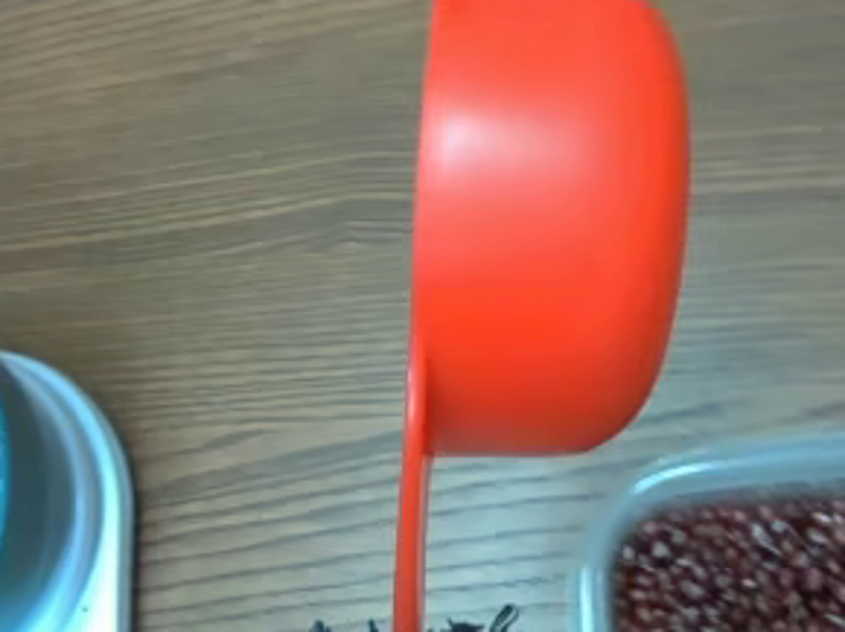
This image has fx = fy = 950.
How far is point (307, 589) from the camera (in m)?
0.373
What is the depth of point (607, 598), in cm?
29.0
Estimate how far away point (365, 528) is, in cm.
37.6
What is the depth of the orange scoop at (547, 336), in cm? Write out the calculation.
Real size ≈ 2.6 cm
Opposite edges: (412, 327), (665, 344)
Size in pixels = √((665 − 412)² + (344 − 327)²) = 254 px
Depth = focal length × real size / size in pixels = 950 × 2.6 / 254 = 9.7 cm
